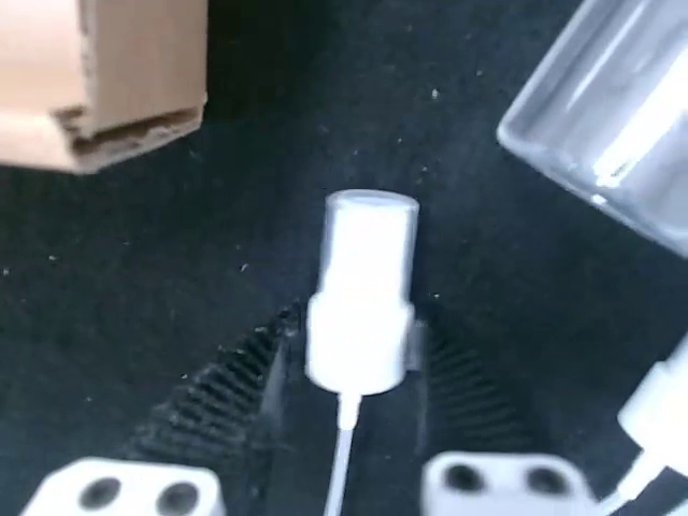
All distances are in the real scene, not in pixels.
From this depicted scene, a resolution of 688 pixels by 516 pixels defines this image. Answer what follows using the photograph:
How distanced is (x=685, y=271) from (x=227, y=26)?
116mm

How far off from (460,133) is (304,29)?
0.039 meters

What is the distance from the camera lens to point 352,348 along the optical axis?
113 mm

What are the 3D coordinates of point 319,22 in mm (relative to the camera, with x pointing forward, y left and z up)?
(99, 4, 47)

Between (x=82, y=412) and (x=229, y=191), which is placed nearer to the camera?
(x=229, y=191)

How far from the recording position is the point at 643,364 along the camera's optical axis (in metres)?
0.123

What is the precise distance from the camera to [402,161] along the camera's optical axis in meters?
0.108

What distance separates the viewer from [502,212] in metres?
0.110

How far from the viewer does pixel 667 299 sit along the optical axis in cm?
11.6

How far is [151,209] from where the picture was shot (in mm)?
116

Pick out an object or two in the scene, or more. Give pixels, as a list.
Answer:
- loose bottle (602,118)

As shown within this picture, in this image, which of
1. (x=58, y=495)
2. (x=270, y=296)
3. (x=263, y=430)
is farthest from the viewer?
(x=270, y=296)

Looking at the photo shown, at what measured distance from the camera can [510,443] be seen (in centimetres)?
8.7

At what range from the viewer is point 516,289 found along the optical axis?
11.7 cm

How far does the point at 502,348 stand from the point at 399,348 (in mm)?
28

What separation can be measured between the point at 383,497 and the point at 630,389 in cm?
7.5

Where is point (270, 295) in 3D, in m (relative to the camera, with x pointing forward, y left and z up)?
(0.123, 0.017, -0.010)

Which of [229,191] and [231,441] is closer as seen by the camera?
[231,441]
